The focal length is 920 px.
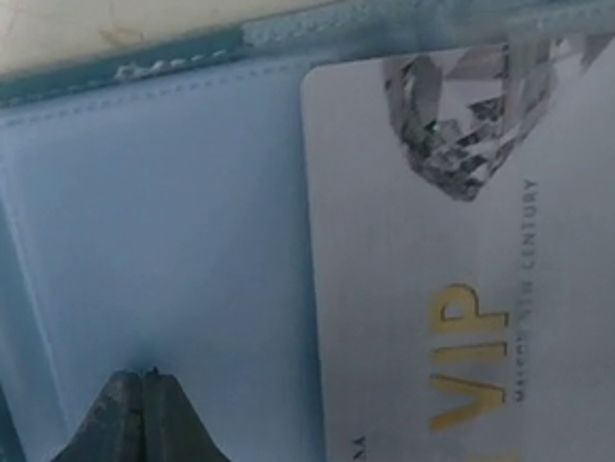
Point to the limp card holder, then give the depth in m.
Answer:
(162,233), 0.143 m

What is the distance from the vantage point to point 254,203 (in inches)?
5.61

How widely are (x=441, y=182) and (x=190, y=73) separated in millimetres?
40

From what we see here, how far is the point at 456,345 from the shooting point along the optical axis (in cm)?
15.2

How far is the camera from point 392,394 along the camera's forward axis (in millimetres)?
155

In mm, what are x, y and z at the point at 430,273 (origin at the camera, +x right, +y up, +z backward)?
(18, -7, -147)

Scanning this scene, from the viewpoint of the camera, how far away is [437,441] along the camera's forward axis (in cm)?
15.9

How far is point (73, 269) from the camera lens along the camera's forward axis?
14.4cm

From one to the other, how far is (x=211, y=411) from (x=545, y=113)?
0.07 metres

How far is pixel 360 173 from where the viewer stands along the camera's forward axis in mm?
140

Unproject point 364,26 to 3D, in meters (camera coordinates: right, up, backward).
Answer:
(0.007, 0.029, -0.136)

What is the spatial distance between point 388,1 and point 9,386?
3.40 inches

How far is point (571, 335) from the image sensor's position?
15.4cm

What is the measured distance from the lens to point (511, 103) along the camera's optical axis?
0.14 m

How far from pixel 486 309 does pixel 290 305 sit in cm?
3.0
